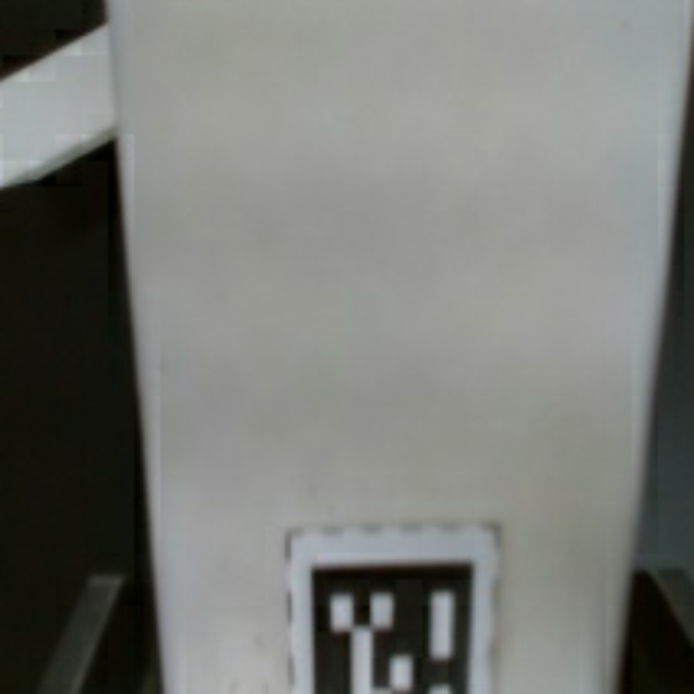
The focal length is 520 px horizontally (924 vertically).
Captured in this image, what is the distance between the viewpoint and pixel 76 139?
7.69 inches

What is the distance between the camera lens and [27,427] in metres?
0.24

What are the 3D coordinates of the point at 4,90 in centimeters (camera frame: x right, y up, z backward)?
(-12.7, 5.4, -19.2)

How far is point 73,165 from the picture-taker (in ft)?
0.74

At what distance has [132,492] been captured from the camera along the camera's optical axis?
0.812 ft

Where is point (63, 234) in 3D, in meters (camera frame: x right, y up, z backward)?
(-0.125, 0.028, -0.230)

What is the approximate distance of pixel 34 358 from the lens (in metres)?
0.24

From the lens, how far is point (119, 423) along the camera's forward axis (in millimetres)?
242

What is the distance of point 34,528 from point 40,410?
3.4 cm

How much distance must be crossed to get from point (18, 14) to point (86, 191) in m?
0.05

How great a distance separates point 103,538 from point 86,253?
7.7cm

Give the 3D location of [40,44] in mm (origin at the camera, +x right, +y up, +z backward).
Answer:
(-130, 72, -219)

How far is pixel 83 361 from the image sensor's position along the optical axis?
238 mm

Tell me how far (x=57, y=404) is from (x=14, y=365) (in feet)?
0.07

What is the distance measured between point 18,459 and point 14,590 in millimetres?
39

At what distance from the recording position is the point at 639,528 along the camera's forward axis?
0.809 feet

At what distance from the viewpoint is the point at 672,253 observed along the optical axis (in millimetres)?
229

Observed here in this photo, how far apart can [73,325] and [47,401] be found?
2.5 centimetres
